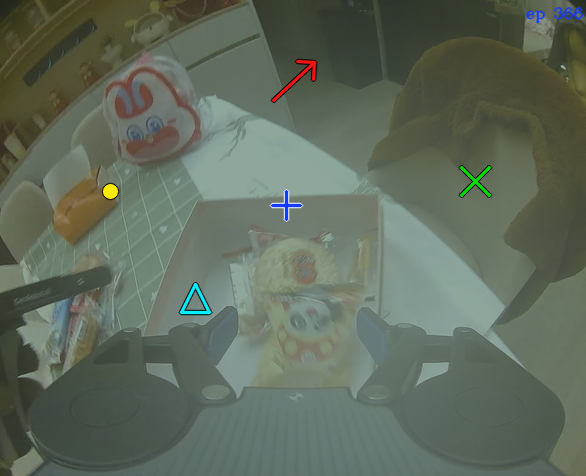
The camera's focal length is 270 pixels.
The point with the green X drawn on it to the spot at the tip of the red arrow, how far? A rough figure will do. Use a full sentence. The real-world distance between the point with the green X drawn on it and the spot at the tip of the red arrow is approximately 270 cm.
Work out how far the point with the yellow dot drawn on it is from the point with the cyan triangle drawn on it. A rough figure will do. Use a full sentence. A string stretched from the point with the yellow dot drawn on it to the point with the cyan triangle drawn on it would measure 35 cm.
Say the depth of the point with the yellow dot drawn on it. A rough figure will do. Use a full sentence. The estimated depth of the point with the yellow dot drawn on it from the camera is 44 cm.
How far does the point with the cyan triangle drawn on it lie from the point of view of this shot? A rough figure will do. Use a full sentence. The estimated depth of the point with the cyan triangle drawn on it from the camera is 28 cm.
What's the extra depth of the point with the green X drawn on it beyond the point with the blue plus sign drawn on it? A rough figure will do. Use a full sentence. The range offset of the point with the green X drawn on it beyond the point with the blue plus sign drawn on it is 19 cm.
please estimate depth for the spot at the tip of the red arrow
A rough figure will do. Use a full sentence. The spot at the tip of the red arrow has a depth from the camera of 242 cm.
